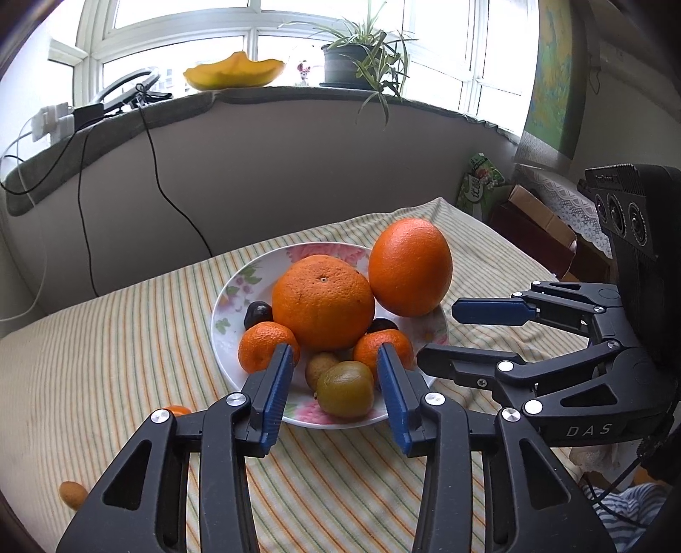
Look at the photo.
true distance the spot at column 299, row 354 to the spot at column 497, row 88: 2185 mm
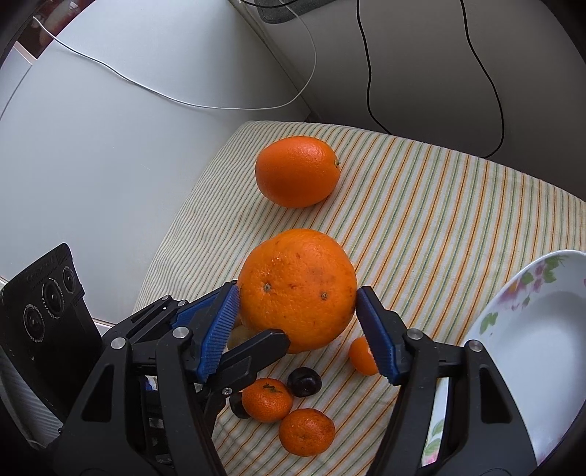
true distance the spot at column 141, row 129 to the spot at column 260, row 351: 344 mm
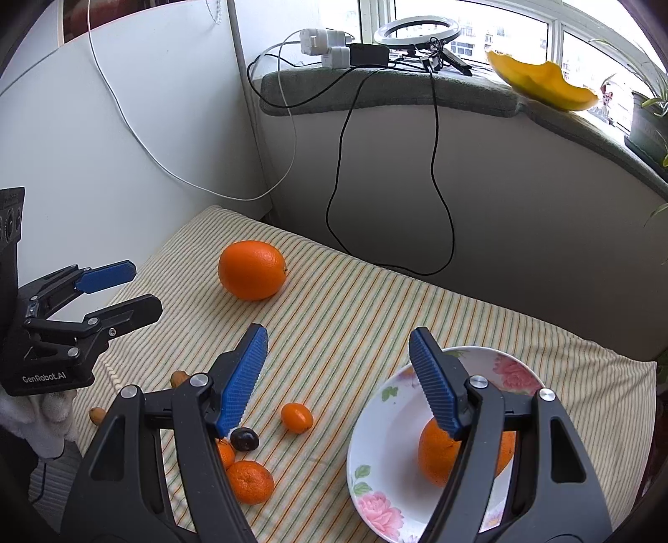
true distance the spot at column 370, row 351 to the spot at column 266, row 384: 104 mm
